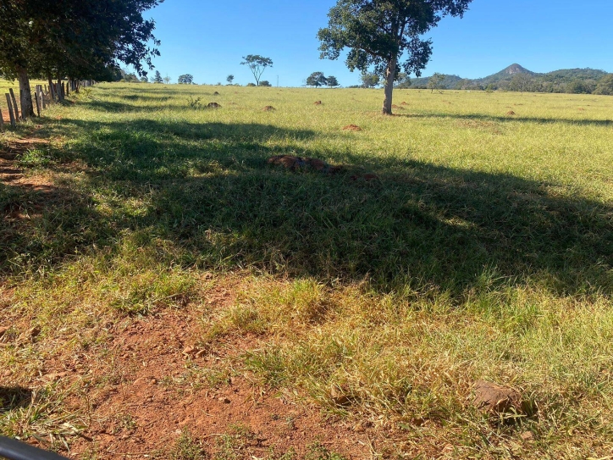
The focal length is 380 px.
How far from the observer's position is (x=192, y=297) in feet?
12.0

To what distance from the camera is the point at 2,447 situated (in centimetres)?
104

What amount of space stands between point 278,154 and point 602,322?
6006mm

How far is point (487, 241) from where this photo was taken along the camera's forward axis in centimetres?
493

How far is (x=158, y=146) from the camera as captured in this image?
820cm

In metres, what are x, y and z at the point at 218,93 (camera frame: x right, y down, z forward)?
(-9.36, -14.56, 40.47)

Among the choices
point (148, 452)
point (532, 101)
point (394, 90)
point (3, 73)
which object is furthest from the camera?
point (394, 90)

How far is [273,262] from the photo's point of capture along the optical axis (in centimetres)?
426

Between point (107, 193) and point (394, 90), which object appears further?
point (394, 90)

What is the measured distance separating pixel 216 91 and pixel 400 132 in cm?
3638

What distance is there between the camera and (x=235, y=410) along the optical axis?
96.0 inches

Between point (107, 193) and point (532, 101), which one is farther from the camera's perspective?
point (532, 101)

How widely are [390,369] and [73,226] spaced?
410 centimetres

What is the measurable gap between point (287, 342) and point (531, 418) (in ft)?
5.60

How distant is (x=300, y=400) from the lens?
8.21 ft

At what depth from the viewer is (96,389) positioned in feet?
8.36

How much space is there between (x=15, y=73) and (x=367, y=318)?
15843 mm

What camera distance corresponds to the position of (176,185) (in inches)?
230

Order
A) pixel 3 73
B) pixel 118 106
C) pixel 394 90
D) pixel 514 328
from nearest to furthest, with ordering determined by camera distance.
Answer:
pixel 514 328 → pixel 3 73 → pixel 118 106 → pixel 394 90

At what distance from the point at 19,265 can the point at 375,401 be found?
379 cm

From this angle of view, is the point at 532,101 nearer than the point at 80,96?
No

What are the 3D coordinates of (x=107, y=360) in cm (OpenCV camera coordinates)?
(-149, 97, 283)

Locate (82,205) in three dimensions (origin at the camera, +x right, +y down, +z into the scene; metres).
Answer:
(-3.00, -0.33, 5.08)
